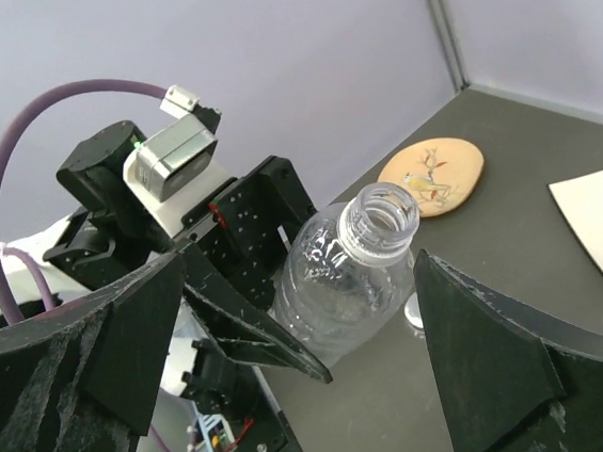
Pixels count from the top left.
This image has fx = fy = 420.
Prompt: The bottle at [347, 278] closer than 0.1 metres to the fingertips? True or false?
Response: true

